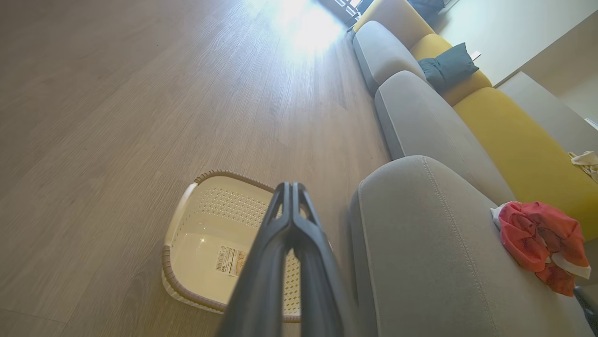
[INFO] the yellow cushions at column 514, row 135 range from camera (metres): 1.306
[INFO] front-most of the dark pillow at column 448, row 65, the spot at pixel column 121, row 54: spot at pixel column 121, row 54
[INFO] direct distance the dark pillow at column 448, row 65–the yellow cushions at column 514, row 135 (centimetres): 78.4
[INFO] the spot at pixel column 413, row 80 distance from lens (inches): 57.7
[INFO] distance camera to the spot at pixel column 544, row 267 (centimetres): 46.2
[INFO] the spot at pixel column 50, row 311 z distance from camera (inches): 12.2
